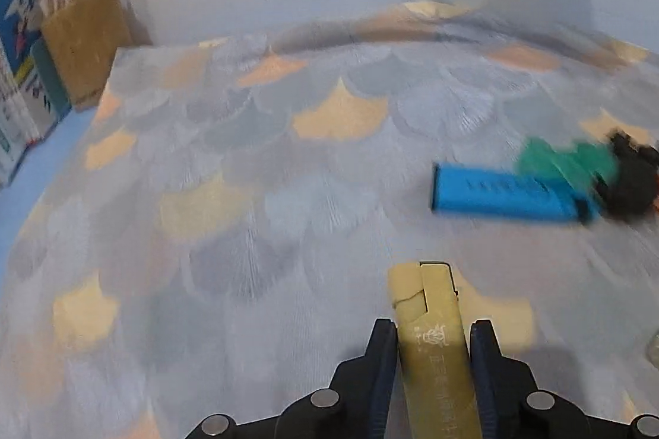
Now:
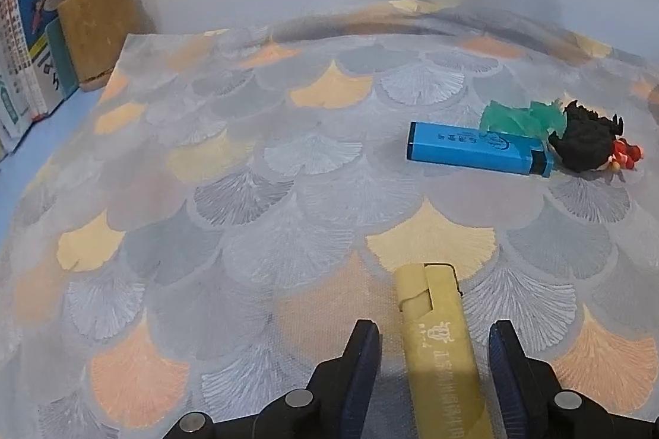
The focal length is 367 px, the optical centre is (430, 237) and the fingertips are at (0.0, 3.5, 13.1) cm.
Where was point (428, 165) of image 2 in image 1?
[456, 217]
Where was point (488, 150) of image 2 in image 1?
[526, 203]
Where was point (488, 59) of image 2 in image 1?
[519, 72]
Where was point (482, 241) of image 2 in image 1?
[518, 317]
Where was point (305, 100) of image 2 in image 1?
[311, 130]
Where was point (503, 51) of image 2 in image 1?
[535, 62]
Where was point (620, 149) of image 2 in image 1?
out of view
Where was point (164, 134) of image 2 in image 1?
[155, 174]
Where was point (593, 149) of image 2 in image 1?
[643, 197]
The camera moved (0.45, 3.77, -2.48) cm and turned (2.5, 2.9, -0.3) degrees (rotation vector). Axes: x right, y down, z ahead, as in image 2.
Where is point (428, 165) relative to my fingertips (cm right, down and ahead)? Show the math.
Same point in image 1: (456, 217)
Lens distortion: small
With the camera's turn undone = (456, 217) rotated by (-2.5, -2.9, 0.3) degrees = (437, 233)
Disparity in y = 233 - 165 = 68 px
Pixels from centre = 233 - 237 = -4 px
Depth = (focal length · move down - pixels from centre · move ahead) / disparity = (367 · 3.77 - (-4) · (-2.48)) / 68 = (1383.59 - 9.92) / 68 = 1373.67 / 68 = 20.2 cm
Right of the camera = (x - centre x) · depth / focal length = (428 - 430) · 20.2 / 367 = -0.1 cm
Down from the camera = (y - centre y) · depth / focal length = (165 - 237) · 20.2 / 367 = -4.0 cm
Offset = (right, down, depth) - fingertips = (-0.1, -4.0, 20.2) - (0.0, 3.5, 13.1) = (-0.1, -7.5, 7.1) cm
Between the fingers? no
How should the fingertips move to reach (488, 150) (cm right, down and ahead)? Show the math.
Same point in image 1: (526, 203)
Lens distortion: small
With the camera's turn undone = (526, 203) rotated by (-2.5, -2.9, 0.3) degrees = (506, 220)
Disparity in y = 220 - 150 = 70 px
Pixels from centre = 220 - 237 = -17 px
Depth = (focal length · move down - pixels from centre · move ahead) / disparity = (367 · 3.77 - (-17) · (-2.48)) / 70 = (1383.59 - 42.16) / 70 = 1341.43 / 70 = 19.2 cm
Right of the camera = (x - centre x) · depth / focal length = (488 - 430) · 19.2 / 367 = 3.0 cm
Down from the camera = (y - centre y) · depth / focal length = (150 - 237) · 19.2 / 367 = -4.6 cm
Offset = (right, down, depth) - fingertips = (3.0, -4.6, 19.2) - (0.0, 3.5, 13.1) = (3.0, -8.1, 6.1) cm
Between the fingers? no
